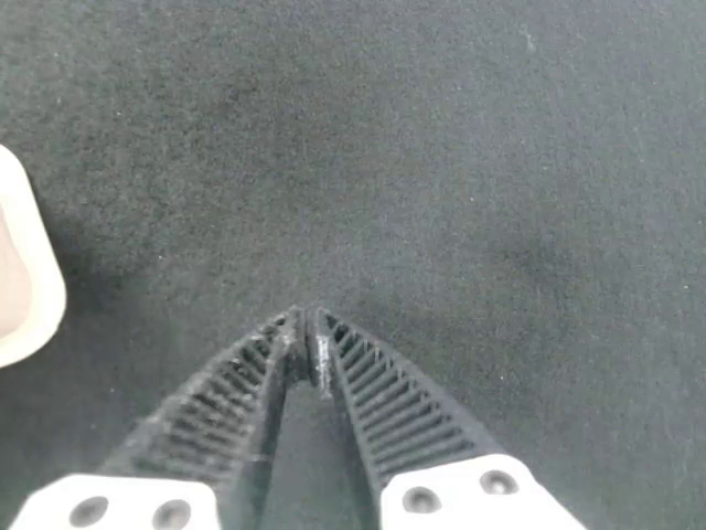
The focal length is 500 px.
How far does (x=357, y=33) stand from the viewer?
211 mm

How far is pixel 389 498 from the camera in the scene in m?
0.08

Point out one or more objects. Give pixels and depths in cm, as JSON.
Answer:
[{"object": "basket", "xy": [22, 287], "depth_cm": 15.1}]

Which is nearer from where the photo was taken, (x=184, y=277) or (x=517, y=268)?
(x=184, y=277)

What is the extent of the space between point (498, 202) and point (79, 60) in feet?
0.54

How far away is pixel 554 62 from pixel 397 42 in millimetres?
77

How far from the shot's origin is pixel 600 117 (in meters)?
0.23

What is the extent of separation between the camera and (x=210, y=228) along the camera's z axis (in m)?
0.17

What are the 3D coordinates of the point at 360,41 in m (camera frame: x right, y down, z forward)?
(-0.001, -0.094, 0.210)

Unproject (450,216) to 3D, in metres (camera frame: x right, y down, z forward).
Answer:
(0.035, -0.019, 0.196)

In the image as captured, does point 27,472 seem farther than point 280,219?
No

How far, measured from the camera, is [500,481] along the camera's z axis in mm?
83

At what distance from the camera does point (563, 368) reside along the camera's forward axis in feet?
0.62

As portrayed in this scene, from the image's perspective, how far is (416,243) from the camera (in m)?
0.19

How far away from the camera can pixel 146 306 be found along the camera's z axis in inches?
6.28

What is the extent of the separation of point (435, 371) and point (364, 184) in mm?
74

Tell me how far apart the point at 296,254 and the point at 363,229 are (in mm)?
27
